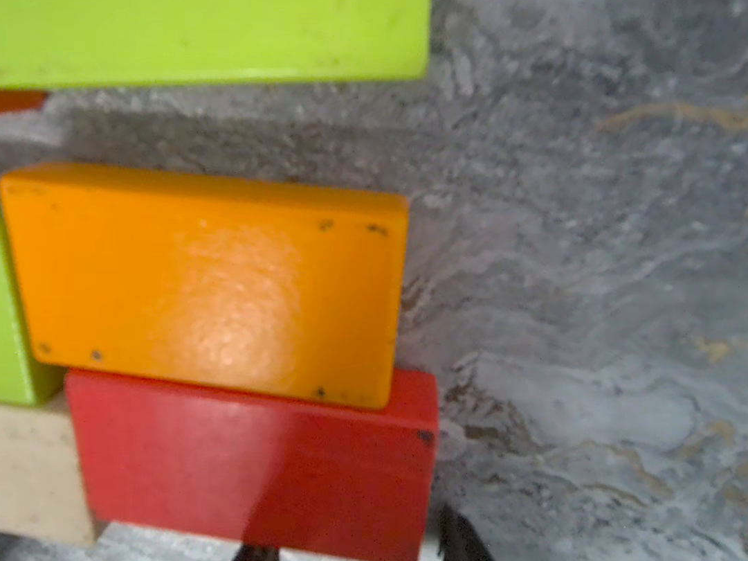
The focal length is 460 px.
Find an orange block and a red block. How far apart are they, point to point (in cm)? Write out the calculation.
Orange block: pixel (225, 282), depth ≈ 6.5 cm
Red block: pixel (211, 461), depth ≈ 7.5 cm
Offset across the image ≈ 2.7 cm
Depth offset = 7.5 - 6.5 = 1.0 cm
Total distance = √(offset across the image² + depth offset²) = √(2.7² + 1.0²) = 2.9 cm
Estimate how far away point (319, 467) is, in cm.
7.3
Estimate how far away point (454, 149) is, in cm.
7.1
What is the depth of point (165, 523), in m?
0.081
